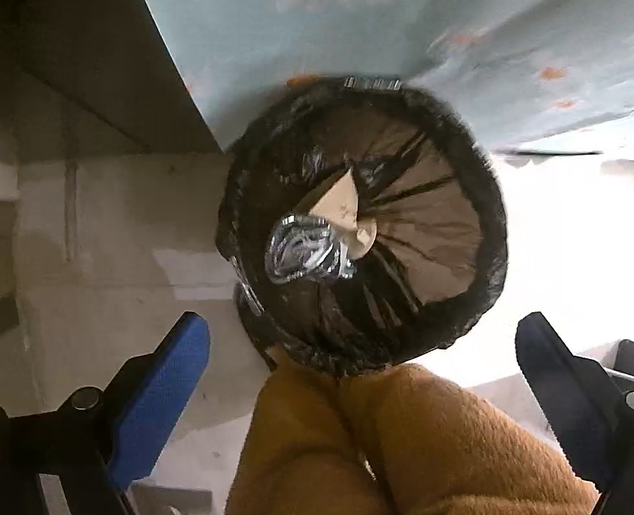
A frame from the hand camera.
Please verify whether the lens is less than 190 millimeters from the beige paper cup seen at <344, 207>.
No
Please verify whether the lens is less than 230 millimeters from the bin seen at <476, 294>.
No
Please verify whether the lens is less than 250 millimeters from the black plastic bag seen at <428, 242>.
No
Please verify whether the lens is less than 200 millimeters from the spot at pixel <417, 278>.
No
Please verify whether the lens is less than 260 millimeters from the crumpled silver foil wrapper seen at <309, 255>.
No
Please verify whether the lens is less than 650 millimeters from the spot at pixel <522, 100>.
Yes
